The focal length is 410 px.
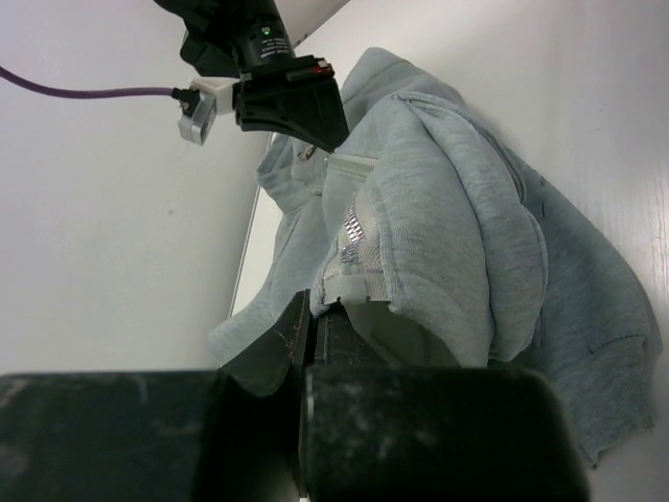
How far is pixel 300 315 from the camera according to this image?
4.61 inches

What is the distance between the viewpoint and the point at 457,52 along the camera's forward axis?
0.46 metres

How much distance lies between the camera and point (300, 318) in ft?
0.38

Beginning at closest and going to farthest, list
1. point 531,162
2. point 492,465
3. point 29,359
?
point 492,465
point 531,162
point 29,359

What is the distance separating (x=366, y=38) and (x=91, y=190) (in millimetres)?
536

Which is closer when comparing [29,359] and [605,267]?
[605,267]

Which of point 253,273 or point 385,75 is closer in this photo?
point 385,75

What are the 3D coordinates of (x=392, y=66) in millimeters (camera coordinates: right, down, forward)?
(65, -224, 493)

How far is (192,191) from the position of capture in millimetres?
836

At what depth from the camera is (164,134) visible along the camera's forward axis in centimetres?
81.1

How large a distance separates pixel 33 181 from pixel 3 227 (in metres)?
0.09

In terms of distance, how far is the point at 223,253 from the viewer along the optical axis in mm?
862

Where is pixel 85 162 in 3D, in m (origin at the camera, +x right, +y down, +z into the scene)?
(-0.446, -0.157, 0.715)

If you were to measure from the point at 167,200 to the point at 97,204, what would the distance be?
0.12 m

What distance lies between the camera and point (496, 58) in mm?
418

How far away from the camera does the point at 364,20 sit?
0.65 meters

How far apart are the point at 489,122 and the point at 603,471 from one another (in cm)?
30.5

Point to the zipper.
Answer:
(352, 235)
